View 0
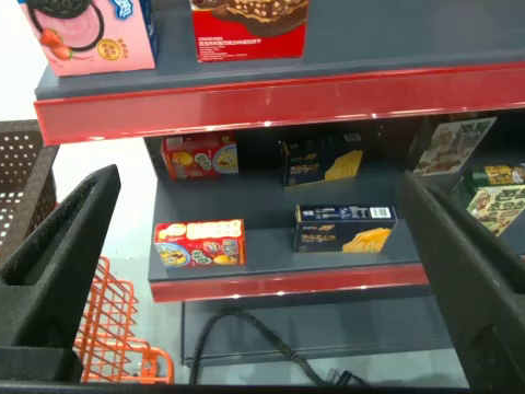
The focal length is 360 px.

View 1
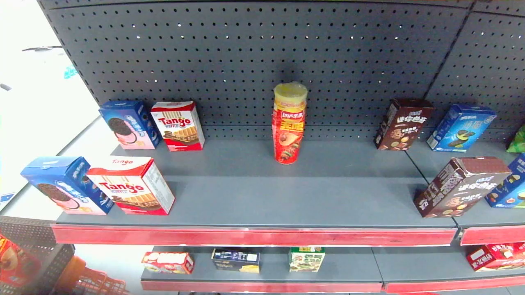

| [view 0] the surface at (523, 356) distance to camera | 0.074 metres |
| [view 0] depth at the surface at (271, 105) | 0.308 metres |
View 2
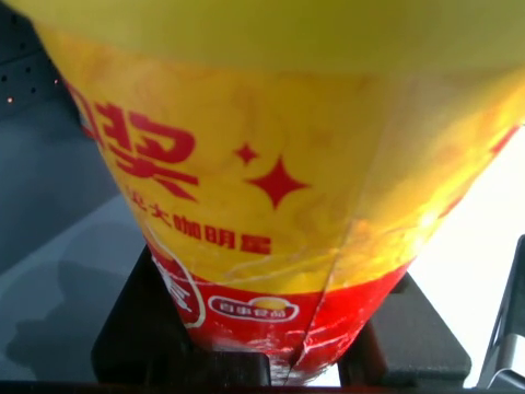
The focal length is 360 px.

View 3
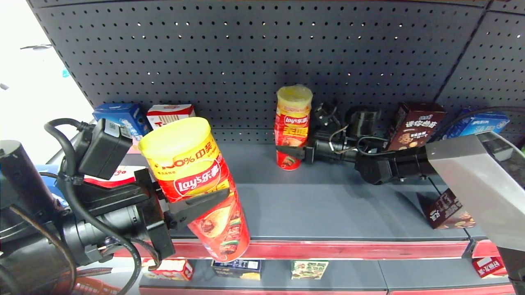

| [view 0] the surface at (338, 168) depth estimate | 0.704 metres |
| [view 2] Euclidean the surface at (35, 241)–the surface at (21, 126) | 0.135 metres |
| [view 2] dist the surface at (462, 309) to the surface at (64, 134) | 0.405 metres |
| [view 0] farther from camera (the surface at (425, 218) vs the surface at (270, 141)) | the surface at (270, 141) |
